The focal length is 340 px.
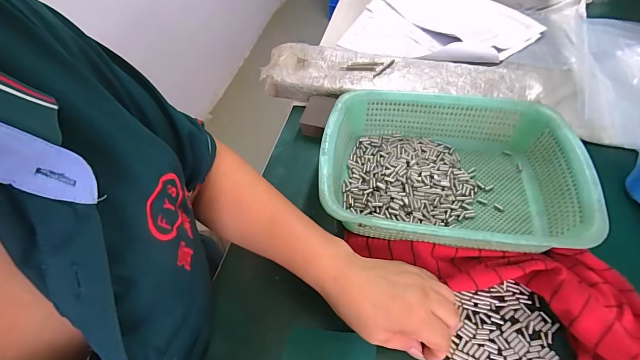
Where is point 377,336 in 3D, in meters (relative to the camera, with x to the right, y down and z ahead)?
(0.053, 0.142, 0.309)

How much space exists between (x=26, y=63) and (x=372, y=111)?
388 millimetres

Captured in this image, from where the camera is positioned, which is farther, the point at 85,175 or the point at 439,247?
the point at 439,247

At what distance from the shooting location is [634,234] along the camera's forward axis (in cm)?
47.7

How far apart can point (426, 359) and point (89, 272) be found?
306mm

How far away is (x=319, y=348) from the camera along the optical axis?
1.143 ft

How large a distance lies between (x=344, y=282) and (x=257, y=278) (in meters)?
0.120

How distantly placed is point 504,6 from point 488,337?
0.718 m

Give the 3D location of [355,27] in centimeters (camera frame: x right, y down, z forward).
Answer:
(7.4, -31.7, 70.5)

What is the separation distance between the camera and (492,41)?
68.0cm

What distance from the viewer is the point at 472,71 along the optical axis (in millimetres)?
567

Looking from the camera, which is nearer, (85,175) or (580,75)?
(85,175)

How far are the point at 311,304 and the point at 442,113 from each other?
1.027 ft

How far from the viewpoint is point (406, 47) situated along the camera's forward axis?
2.173 feet

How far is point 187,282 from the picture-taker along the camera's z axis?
0.248 m

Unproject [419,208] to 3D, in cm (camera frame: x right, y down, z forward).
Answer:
(12.4, 3.5, 42.6)

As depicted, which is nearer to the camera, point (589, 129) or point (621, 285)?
point (621, 285)

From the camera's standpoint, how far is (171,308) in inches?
9.06

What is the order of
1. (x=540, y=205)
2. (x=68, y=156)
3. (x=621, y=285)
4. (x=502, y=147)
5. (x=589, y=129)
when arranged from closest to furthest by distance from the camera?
(x=68, y=156), (x=621, y=285), (x=540, y=205), (x=502, y=147), (x=589, y=129)

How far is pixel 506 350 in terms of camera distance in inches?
13.62

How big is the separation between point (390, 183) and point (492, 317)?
0.187 metres

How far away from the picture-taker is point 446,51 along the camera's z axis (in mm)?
615

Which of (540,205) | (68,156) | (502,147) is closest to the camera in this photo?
(68,156)
